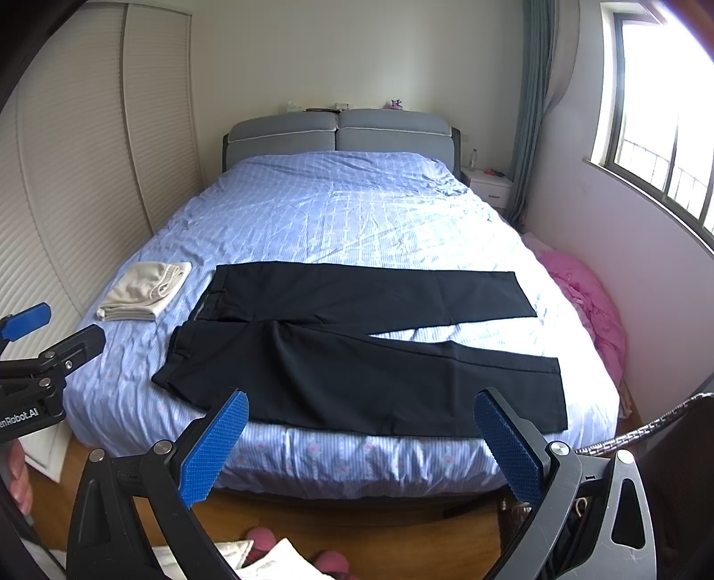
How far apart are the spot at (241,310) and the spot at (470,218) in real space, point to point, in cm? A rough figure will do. 98 centimetres.
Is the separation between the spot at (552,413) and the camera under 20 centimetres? Nope.
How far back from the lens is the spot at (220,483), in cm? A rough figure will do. 50 centimetres.
